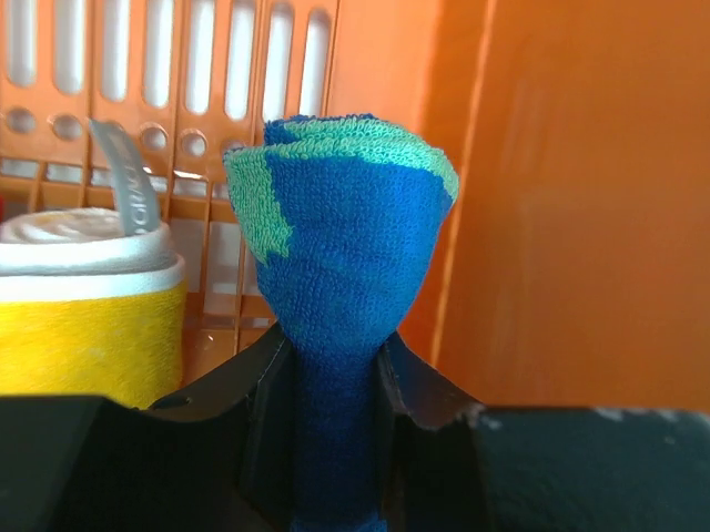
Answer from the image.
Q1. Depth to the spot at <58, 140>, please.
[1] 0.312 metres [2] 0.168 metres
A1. 2

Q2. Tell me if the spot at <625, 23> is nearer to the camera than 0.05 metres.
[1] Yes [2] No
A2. 2

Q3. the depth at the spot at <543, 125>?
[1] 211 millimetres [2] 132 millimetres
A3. 2

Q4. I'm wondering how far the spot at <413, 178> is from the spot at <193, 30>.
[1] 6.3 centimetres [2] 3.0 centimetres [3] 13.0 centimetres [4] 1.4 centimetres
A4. 3

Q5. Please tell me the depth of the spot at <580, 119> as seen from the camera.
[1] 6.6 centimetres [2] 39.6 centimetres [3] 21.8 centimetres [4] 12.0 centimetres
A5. 4

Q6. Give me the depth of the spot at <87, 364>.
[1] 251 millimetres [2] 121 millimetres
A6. 2

